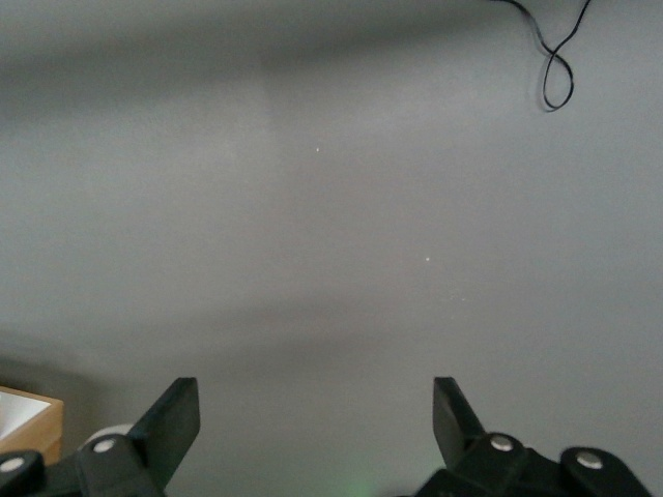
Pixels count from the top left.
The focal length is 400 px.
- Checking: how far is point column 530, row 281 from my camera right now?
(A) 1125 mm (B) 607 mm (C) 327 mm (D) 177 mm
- (B) 607 mm
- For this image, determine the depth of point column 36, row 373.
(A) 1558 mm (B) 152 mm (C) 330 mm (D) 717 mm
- (D) 717 mm
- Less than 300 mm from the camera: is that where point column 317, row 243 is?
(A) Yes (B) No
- (B) No
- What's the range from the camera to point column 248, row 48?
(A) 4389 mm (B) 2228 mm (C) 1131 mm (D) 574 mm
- (D) 574 mm
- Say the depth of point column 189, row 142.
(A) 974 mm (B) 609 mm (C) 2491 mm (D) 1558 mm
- (B) 609 mm
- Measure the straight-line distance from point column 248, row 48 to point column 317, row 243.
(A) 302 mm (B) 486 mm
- (A) 302 mm
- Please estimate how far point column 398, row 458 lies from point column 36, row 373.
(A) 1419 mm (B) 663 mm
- (B) 663 mm
